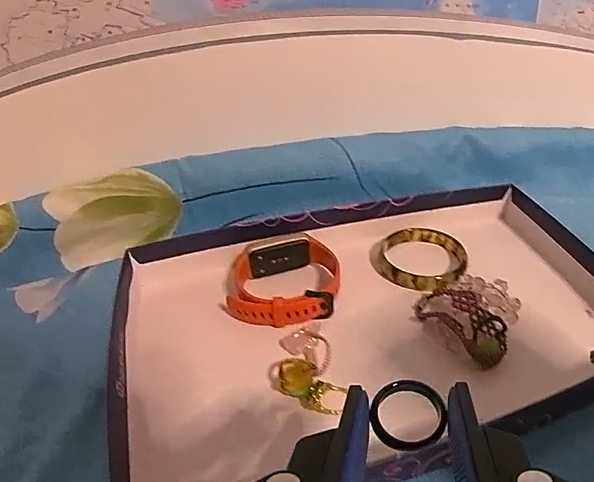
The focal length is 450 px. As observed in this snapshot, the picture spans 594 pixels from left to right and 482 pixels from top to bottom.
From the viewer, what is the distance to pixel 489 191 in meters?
0.331

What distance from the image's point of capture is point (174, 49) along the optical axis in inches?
12.76

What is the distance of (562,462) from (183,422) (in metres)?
0.188

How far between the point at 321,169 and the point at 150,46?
0.580 feet

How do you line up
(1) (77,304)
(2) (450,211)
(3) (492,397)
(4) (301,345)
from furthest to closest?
(2) (450,211) > (1) (77,304) > (4) (301,345) > (3) (492,397)

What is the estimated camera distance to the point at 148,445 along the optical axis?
19.5 cm

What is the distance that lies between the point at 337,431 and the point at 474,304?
169 millimetres

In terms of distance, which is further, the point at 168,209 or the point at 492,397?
the point at 168,209

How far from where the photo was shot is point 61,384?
0.231 meters

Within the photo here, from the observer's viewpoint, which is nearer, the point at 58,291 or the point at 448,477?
the point at 448,477

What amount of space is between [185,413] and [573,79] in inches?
18.52

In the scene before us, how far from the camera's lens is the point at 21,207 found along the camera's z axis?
343mm

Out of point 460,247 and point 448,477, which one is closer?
point 448,477

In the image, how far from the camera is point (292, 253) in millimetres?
292

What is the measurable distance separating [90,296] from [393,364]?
8.23 inches

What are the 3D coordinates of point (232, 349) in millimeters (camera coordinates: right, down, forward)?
(-38, 60, 247)

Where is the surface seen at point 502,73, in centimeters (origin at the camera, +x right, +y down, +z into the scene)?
(18.8, -16.8, 38.0)

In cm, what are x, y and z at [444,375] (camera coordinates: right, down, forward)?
(7.6, 7.1, 22.0)

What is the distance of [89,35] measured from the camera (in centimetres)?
30.2

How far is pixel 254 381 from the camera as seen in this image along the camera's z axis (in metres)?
0.228

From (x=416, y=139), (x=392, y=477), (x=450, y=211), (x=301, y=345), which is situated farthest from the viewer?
(x=416, y=139)

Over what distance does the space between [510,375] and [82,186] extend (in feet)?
1.148

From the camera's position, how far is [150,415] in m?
0.212
